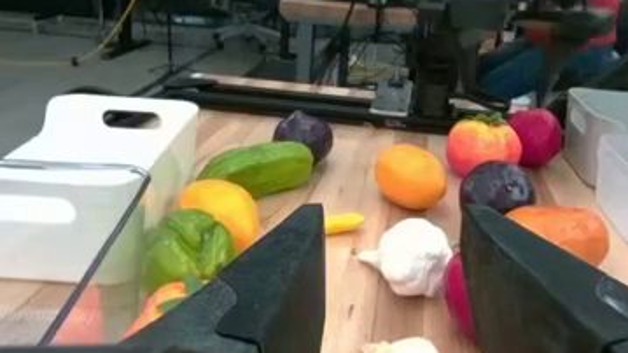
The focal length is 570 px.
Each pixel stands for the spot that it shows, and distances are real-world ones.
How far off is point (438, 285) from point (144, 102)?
0.333m

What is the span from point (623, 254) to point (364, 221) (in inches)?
8.86

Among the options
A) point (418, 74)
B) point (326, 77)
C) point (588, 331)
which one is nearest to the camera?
point (588, 331)

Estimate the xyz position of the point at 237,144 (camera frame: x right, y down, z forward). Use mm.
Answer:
(-92, -40, 687)

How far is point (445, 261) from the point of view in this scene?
414 mm

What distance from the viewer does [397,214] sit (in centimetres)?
53.2

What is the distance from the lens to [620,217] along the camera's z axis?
516 millimetres

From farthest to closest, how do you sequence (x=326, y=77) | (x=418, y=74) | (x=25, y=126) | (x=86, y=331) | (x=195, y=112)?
(x=25, y=126)
(x=326, y=77)
(x=418, y=74)
(x=195, y=112)
(x=86, y=331)

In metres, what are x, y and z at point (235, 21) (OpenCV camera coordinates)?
(-0.586, -1.163, 4.210)

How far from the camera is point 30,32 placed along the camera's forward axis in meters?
5.154

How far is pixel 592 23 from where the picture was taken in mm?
467

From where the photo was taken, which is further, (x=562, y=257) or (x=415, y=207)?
(x=415, y=207)

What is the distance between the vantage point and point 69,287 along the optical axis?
1.354 feet

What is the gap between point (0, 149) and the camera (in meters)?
2.865

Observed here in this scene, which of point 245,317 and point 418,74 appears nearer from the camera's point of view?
point 245,317

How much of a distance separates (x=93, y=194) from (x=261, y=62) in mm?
3599

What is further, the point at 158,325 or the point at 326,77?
the point at 326,77

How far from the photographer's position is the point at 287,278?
76 millimetres

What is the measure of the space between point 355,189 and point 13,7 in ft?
15.984

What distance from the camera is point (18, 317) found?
0.381m

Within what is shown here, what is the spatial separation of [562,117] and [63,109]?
0.593 meters

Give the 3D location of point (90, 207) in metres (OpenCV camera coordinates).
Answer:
(-0.146, 0.019, 0.381)

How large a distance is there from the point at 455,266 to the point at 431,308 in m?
0.054
